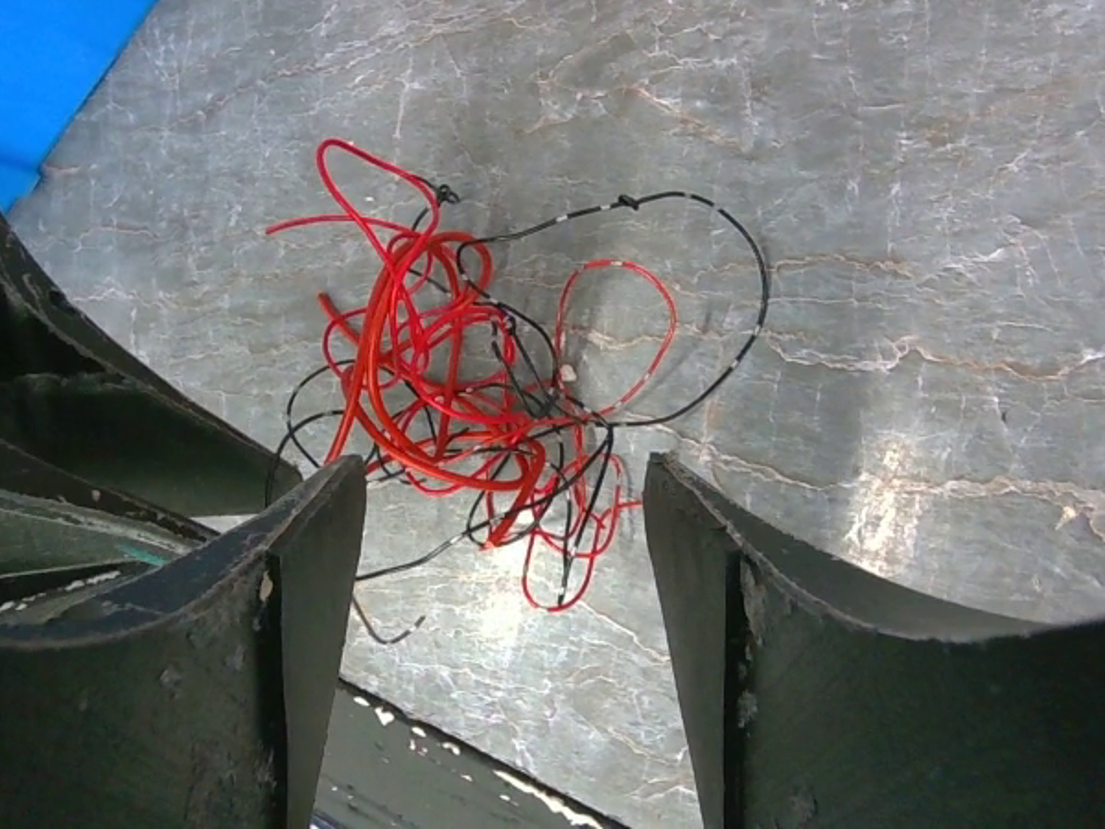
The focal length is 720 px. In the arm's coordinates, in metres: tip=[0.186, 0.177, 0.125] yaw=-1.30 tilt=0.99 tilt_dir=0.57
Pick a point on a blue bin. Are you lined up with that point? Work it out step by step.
Blue bin: pixel (30, 23)
Going straight down, the gripper lands at: (636, 450)
Gap right in the image: about -0.255 m
Gap up in the image: about 0.188 m
Image right, in the arm's axes = (cos(yaw), sin(yaw)) = (cos(-1.30), sin(-1.30)) = (0.267, -0.964)
Image up, in the arm's axes = (-sin(yaw), cos(yaw)) = (0.964, 0.267)
Move = gap right * image right + gap up * image up = -0.255 * (0.267, -0.964) + 0.188 * (0.964, 0.267) = (0.113, 0.296) m
Target = tip + move = (0.186, 0.177) + (0.113, 0.296) = (0.299, 0.473) m
Length of the move = sqrt(0.113^2 + 0.296^2) = 0.317 m
Lined up (within 0.02 m)? 0.317 >= 0.02, so no
